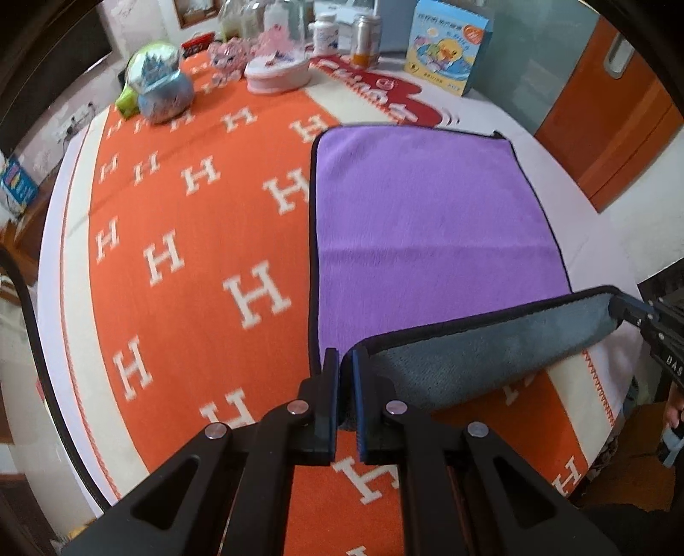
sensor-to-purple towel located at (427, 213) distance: 238 millimetres
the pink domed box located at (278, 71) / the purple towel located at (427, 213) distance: 309 millimetres
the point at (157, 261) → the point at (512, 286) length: 355 millimetres
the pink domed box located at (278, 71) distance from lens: 281 millimetres
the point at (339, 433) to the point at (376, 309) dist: 102 millimetres
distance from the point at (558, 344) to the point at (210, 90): 604 millimetres
